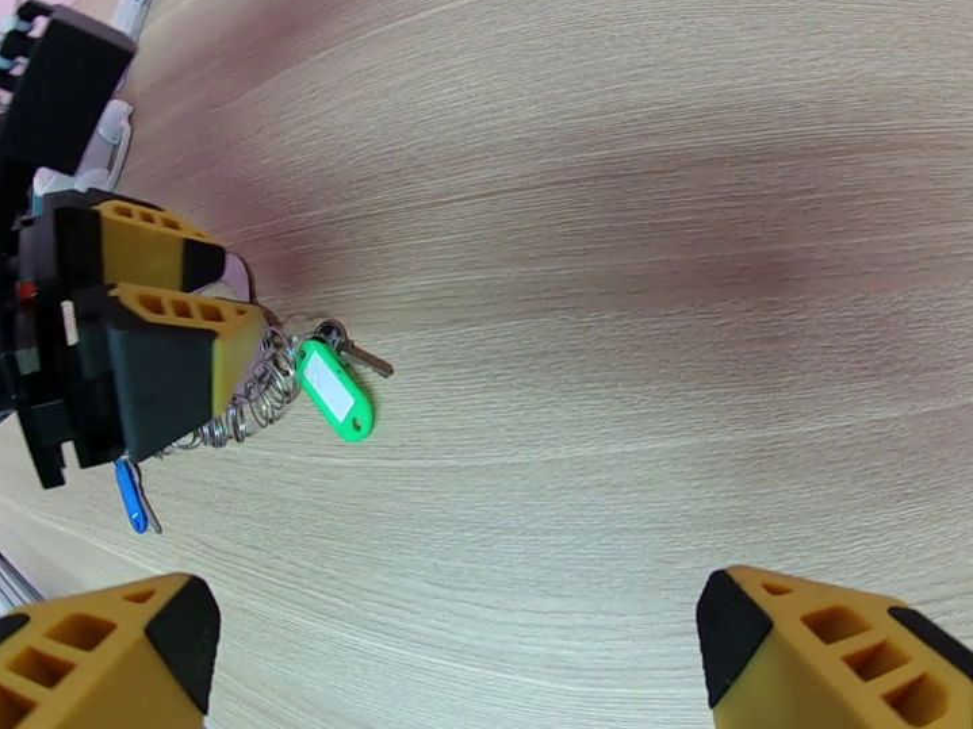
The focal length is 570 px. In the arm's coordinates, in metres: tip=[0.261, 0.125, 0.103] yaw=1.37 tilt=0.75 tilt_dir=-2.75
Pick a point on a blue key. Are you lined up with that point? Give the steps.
Blue key: pixel (131, 498)
Spot straight below the gripper: (600, 513)
Gap right in the image: about -0.277 m
Gap up in the image: about -0.025 m (as if seen from straight overhead; perspective puts the point's pixel above the landing spot)
Image right, in the arm's axes = (cos(yaw), sin(yaw)) = (cos(1.37), sin(1.37)) = (0.199, 0.980)
Image up, in the arm's axes = (-sin(yaw), cos(yaw)) = (-0.980, 0.199)
Move = gap right * image right + gap up * image up = -0.277 * (0.199, 0.980) + (-0.025) * (-0.980, 0.199) = (-0.031, -0.276) m
Goal = tip + move = (0.261, 0.125) + (-0.031, -0.276) = (0.230, -0.151) m
Distance to move = sqrt((-0.031)^2 + (-0.276)^2) = 0.278 m
Lined up (within 0.02 m)? 0.278 >= 0.02, so no
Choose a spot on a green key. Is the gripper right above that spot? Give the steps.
Green key: pixel (337, 395)
Spot straight below the gripper: (600, 513)
Gap right in the image: about -0.101 m
Gap up in the image: about 0.041 m
Image right, in the arm's axes = (cos(yaw), sin(yaw)) = (cos(1.37), sin(1.37)) = (0.199, 0.980)
Image up, in the arm's axes = (-sin(yaw), cos(yaw)) = (-0.980, 0.199)
Move = gap right * image right + gap up * image up = -0.101 * (0.199, 0.980) + 0.041 * (-0.980, 0.199) = (-0.060, -0.091) m
Goal = tip + move = (0.261, 0.125) + (-0.060, -0.091) = (0.201, 0.034) m
Distance to move = sqrt((-0.060)^2 + (-0.091)^2) = 0.109 m
Lined up (within 0.02 m)? 0.109 >= 0.02, so no
